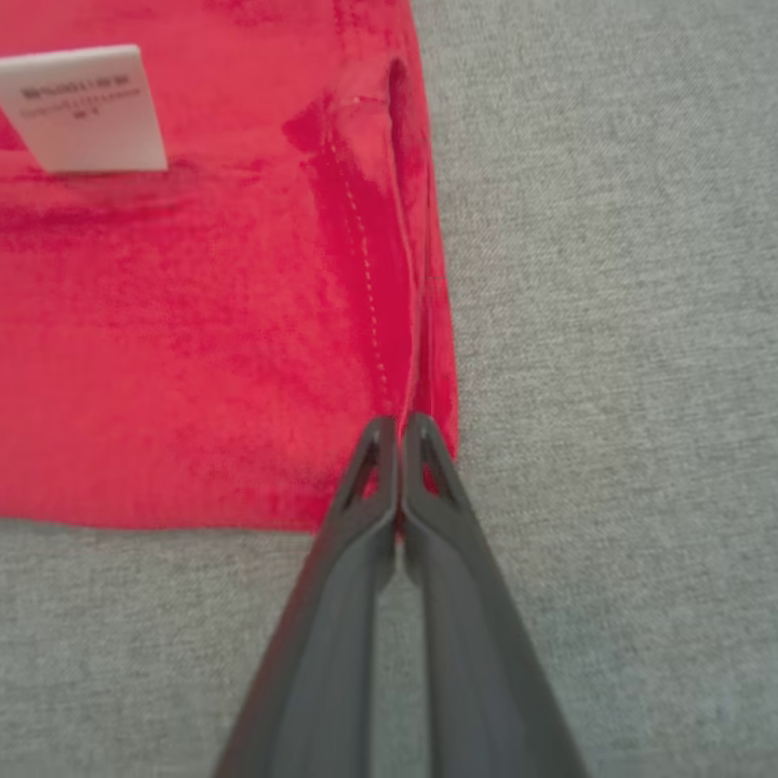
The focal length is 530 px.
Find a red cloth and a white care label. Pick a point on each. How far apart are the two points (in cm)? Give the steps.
Red cloth: at (2, 338), depth ≈ 12.0 cm
White care label: at (74, 98), depth ≈ 10.1 cm
Offset in the image plane ≈ 5.2 cm
Depth offset = 12.0 − 10.1 = 1.9 cm
Total distance = √(offset in the image plane² + depth offset²) = √(5.2² + 1.9²) = 5.5 cm
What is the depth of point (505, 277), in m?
0.122
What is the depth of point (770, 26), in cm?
14.0
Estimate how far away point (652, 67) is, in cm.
13.8
